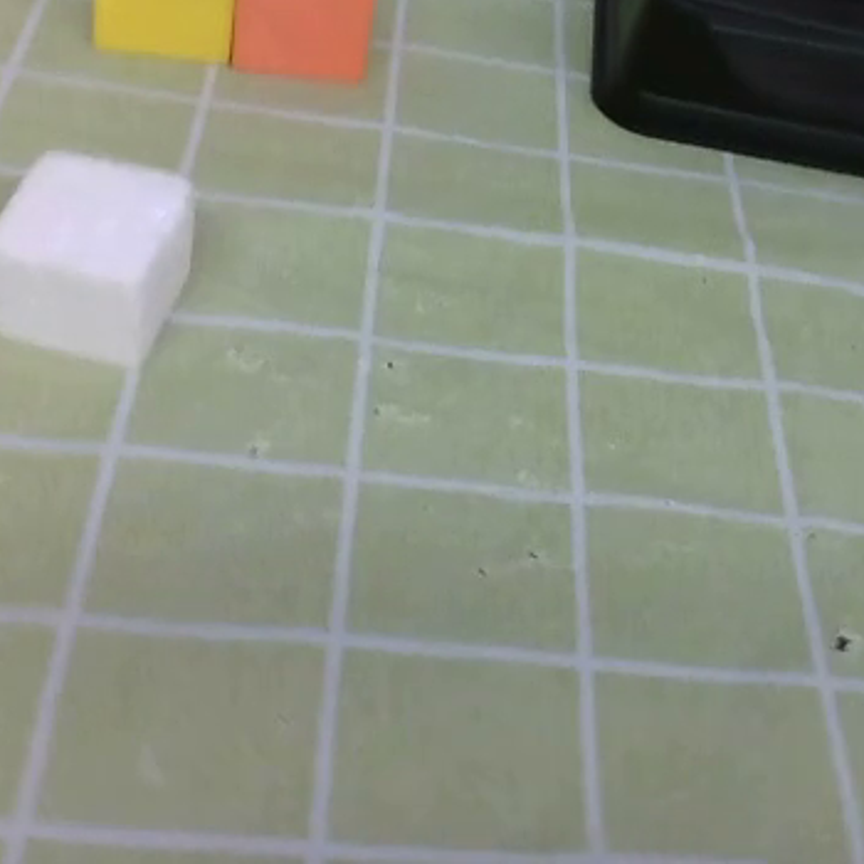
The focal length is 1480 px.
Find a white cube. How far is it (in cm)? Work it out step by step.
Pixel: (90, 257)
Opposite edges: (64, 351), (109, 162)
Size in the image = √((109 − 64)² + (351 − 162)²) = 194 px
True size ≈ 4.3 cm
Depth = focal length × true size / size in the image = 1480 × 4.3 / 194 = 32.8 cm
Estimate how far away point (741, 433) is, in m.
0.351
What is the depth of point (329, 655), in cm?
28.6
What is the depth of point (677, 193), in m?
0.416
